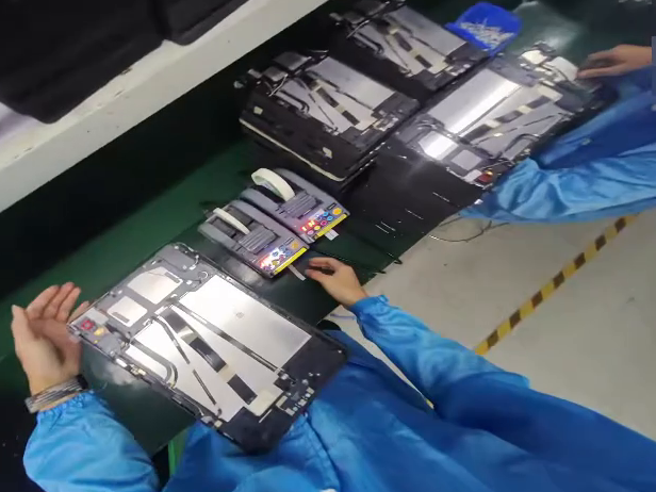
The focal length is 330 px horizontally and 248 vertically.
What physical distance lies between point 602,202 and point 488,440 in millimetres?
685

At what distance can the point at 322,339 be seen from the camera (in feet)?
1.132

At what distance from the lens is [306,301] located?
72.0cm

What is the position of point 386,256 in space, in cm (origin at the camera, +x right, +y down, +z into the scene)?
(11.8, 3.2, 75.8)

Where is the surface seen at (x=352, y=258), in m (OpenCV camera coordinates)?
(0.046, 0.035, 0.726)

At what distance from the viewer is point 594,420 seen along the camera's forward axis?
335 mm

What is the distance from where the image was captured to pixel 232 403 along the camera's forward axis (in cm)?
30.7

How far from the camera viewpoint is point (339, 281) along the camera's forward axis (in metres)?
0.566

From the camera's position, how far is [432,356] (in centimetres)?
45.9

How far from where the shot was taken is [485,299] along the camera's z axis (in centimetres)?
160.5

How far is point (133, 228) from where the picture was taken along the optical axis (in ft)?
2.053

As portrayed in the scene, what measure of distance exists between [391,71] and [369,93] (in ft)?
0.200

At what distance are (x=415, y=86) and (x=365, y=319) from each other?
1.544ft

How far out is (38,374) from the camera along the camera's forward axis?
1.127 feet

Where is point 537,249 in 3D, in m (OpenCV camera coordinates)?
(0.910, 0.022, 1.691)

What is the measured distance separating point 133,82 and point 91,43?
0.060m
